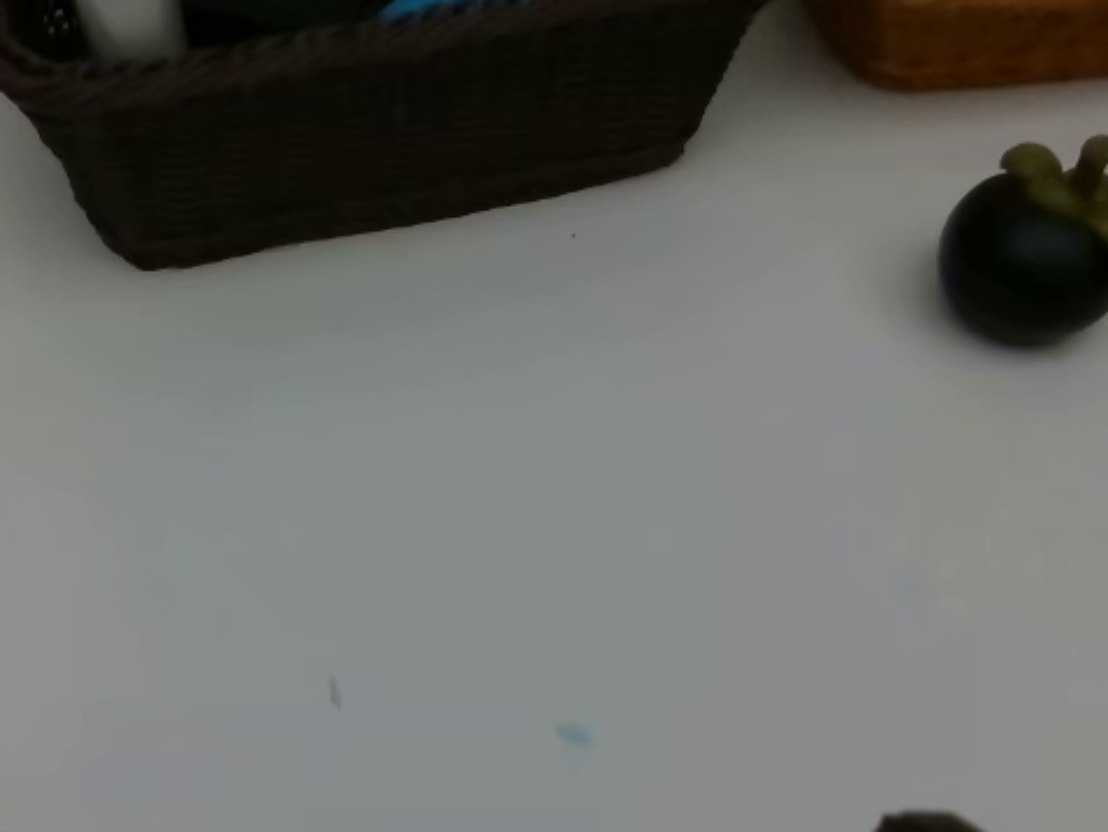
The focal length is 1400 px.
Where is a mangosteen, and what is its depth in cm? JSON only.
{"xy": [1028, 251], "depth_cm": 46.9}
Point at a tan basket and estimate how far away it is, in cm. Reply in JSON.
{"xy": [970, 17], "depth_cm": 53.7}
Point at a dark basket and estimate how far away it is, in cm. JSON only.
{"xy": [378, 147], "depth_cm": 49.3}
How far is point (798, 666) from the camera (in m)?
0.42
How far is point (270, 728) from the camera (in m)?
0.41
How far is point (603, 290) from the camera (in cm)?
52.1
